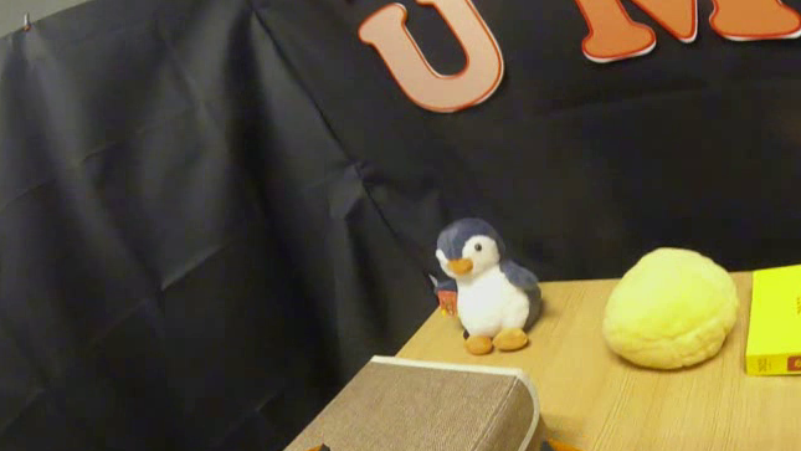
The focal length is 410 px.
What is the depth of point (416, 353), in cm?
75.7
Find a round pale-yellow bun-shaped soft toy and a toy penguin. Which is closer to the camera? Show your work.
Round pale-yellow bun-shaped soft toy: at (674, 295), depth: about 39.9 cm
Toy penguin: at (498, 285), depth: about 60.2 cm
Compare the depths: 39.9 < 60.2
Answer: round pale-yellow bun-shaped soft toy
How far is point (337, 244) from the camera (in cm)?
101.6
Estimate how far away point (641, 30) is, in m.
0.428
